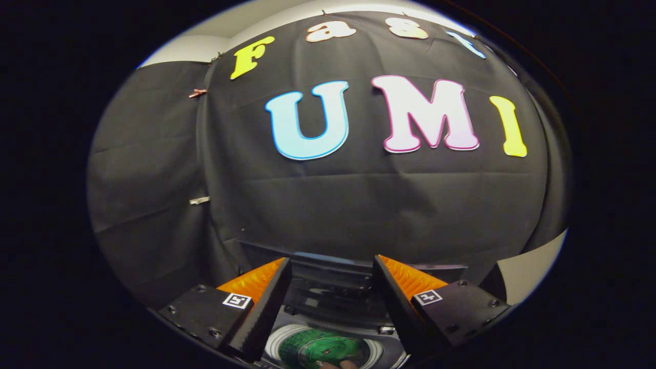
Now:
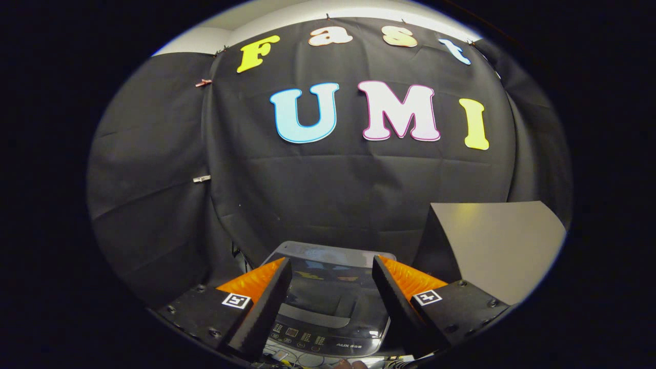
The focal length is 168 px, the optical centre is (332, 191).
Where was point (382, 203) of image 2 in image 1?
[411, 233]
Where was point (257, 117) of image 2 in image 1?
[252, 128]
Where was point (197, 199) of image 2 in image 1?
[195, 222]
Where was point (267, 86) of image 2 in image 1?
[263, 91]
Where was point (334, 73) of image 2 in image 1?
[340, 69]
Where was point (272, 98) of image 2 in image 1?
[268, 105]
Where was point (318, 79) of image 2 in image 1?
[321, 78]
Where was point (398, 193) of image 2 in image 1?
[431, 220]
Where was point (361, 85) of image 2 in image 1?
[375, 81]
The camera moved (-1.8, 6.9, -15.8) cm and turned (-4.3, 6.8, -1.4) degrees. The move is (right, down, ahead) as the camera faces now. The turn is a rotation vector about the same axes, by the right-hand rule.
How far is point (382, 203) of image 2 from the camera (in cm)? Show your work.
Match in image 1: (411, 233)
Lens distortion: too large to triangulate
Depth by eye ≈ 70.8 cm
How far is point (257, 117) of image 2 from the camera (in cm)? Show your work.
Match in image 1: (252, 128)
Lens distortion: too large to triangulate
Depth by eye ≈ 68.0 cm
